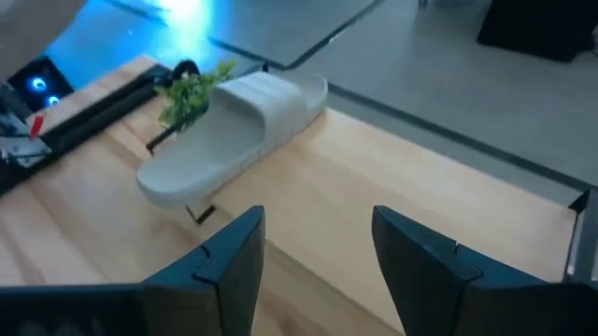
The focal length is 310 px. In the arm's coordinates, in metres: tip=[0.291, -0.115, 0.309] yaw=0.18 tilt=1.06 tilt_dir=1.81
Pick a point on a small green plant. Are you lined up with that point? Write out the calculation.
Small green plant: pixel (192, 89)
Going straight down, the gripper lands at: (331, 332)
Offset right in the picture ≈ -0.193 m
Offset up in the picture ≈ 0.342 m
Picture right, in the arm's axes = (cos(yaw), sin(yaw)) = (cos(0.18), sin(0.18)) = (0.984, 0.179)
Picture up, in the arm's axes = (-sin(yaw), cos(yaw)) = (-0.179, 0.984)
Move = offset right × picture right + offset up × picture up = -0.193 × (0.984, 0.179) + 0.342 × (-0.179, 0.984) = (-0.251, 0.302) m
New position = tip + move = (0.291, -0.115) + (-0.251, 0.302) = (0.040, 0.187) m
Distance to move = √((-0.251)² + 0.302²) = 0.393 m
Lined up (within 0.02 m)? 0.393 ≥ 0.02, so no
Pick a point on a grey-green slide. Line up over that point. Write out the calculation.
Grey-green slide: pixel (234, 126)
Going straight down, the gripper lands at: (331, 332)
Offset right in the picture ≈ -0.101 m
Offset up in the picture ≈ 0.215 m
Picture right, in the arm's axes = (cos(yaw), sin(yaw)) = (cos(0.18), sin(0.18)) = (0.984, 0.179)
Picture up, in the arm's axes = (-sin(yaw), cos(yaw)) = (-0.179, 0.984)
Move = offset right × picture right + offset up × picture up = -0.101 × (0.984, 0.179) + 0.215 × (-0.179, 0.984) = (-0.138, 0.193) m
New position = tip + move = (0.291, -0.115) + (-0.138, 0.193) = (0.153, 0.078) m
Distance to move = √((-0.138)² + 0.193²) = 0.237 m
Lined up before the move (within 0.02 m)? 0.237 ≥ 0.02, so no
